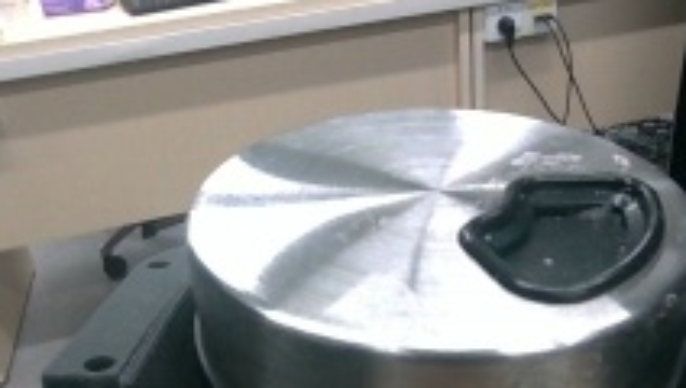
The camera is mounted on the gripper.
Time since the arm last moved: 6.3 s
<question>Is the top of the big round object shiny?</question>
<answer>Yes, it is</answer>
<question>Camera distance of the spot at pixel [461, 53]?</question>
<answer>Around 1.52 m.</answer>
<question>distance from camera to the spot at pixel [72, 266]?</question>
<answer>It's 1.99 m away.</answer>
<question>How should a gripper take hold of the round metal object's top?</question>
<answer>By the black recessed handle</answer>
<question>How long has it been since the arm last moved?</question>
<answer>6.3 s</answer>
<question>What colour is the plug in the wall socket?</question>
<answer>Black</answer>
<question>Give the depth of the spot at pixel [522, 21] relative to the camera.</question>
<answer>Depth: 1.51 m.</answer>
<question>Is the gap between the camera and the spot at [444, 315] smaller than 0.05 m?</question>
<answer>No.</answer>
